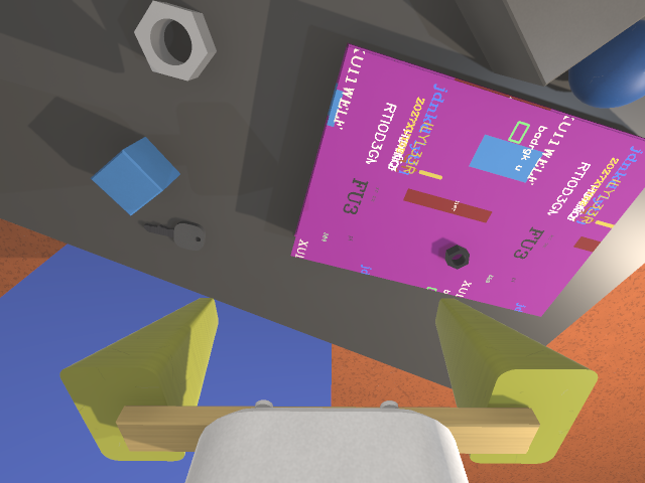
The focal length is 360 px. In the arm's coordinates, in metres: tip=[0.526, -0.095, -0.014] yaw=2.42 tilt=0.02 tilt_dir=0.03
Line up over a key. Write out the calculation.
Key: at (181, 233)
Spot straight below the gripper: (328, 222)
Gap right in the image: about -0.106 m
Gap up in the image: about -0.022 m
Image right, in the arm's axes = (cos(yaw), sin(yaw)) = (cos(2.42), sin(2.42)) = (-0.751, 0.661)
Image up, in the arm's axes = (-sin(yaw), cos(yaw)) = (-0.661, -0.751)
Move = gap right * image right + gap up * image up = -0.106 * (-0.751, 0.661) + (-0.022) * (-0.661, -0.751) = (0.094, -0.054) m
Target = tip + move = (0.526, -0.095) + (0.094, -0.054) = (0.620, -0.149) m
Distance to move = sqrt(0.094^2 + (-0.054)^2) = 0.108 m
Lined up already (within 0.02 m)? 0.108 >= 0.02, so no
